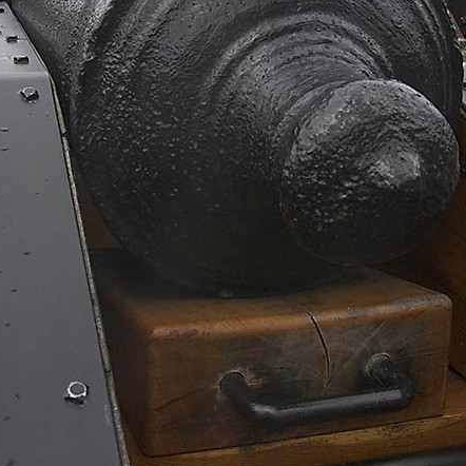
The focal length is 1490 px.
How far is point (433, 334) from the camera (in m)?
1.441
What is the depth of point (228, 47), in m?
1.326
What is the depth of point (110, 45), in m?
1.350
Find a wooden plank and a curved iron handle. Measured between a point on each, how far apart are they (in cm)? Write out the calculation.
Wooden plank: at (264, 351), depth ≈ 137.2 cm
Curved iron handle: at (327, 407), depth ≈ 132.9 cm
Gap in the image plane ≈ 6.9 cm
Depth gap = 137.2 - 132.9 = 4.3 cm
Distance = sqrt(gap in the image plane^2 + depth gap^2) = sqrt(6.9^2 + 4.3^2) = 8.1 cm
